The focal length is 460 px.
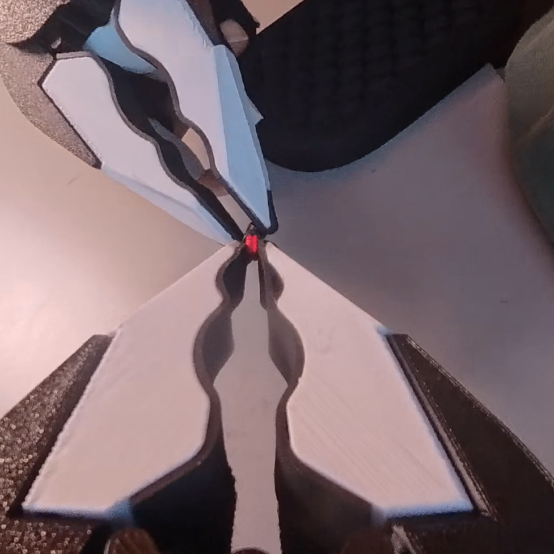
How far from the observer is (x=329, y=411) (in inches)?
3.10

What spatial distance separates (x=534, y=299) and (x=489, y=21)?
0.543 ft

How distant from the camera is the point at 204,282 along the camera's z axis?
113 millimetres

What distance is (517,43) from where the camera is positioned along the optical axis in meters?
0.25

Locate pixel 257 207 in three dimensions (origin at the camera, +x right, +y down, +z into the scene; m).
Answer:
(-0.007, -0.024, 0.164)

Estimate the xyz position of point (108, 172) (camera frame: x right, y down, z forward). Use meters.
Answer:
(-0.066, -0.040, 0.177)

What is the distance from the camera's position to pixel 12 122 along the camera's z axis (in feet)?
1.18

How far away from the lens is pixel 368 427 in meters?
0.08

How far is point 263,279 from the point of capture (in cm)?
12.7

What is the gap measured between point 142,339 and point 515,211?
0.19 meters

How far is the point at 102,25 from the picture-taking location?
0.611ft

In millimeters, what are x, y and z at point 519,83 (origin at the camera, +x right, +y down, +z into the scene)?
(118, -93, 234)

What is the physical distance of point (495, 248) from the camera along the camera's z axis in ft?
0.70

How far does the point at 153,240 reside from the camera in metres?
0.26
